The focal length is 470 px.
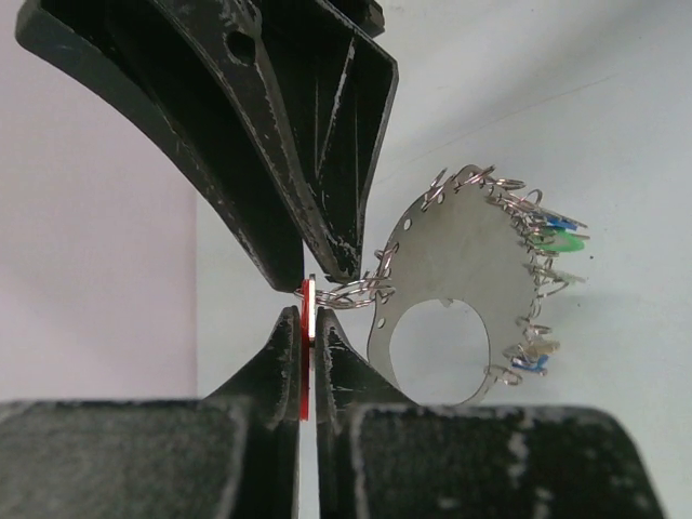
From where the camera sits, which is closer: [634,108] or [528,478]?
[528,478]

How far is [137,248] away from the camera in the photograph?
27.17 inches

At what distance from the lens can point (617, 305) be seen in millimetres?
333

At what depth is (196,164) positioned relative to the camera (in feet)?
0.506

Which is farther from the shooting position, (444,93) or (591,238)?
(444,93)

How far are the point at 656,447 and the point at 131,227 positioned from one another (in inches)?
26.38

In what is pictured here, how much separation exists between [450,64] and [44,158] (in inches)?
21.37

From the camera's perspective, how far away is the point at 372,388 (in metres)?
0.085

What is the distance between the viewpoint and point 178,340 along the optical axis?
0.713m

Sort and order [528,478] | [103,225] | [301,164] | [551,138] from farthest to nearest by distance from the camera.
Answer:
[103,225], [551,138], [301,164], [528,478]

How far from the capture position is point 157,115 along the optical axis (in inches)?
5.82

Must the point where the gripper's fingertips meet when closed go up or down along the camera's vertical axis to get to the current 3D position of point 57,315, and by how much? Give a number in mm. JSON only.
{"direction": "down", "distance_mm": 55}

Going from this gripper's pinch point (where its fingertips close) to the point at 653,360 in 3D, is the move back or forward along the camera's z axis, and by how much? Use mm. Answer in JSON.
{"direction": "forward", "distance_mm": 167}

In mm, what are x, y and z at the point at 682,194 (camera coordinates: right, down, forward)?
(219, -43, 315)

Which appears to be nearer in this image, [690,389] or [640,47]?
[690,389]

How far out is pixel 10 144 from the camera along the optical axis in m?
0.584

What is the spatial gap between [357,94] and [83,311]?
0.597 meters

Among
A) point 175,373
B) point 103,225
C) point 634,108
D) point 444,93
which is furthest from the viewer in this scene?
point 175,373

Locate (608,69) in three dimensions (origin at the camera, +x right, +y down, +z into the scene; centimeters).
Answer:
(19.3, -14.0, 35.3)

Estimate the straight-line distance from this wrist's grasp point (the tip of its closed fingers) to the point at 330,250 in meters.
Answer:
0.023

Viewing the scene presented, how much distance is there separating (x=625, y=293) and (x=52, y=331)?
0.636m

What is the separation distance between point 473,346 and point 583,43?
25.3cm

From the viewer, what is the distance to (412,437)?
33 mm

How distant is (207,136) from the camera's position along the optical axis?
0.509 ft

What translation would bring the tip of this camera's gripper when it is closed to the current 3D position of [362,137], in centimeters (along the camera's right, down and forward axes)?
(1.7, -6.2, 1.6)

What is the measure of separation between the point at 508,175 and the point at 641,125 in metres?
0.096

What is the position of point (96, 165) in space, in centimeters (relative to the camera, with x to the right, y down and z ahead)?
(-36.9, -13.8, 66.3)
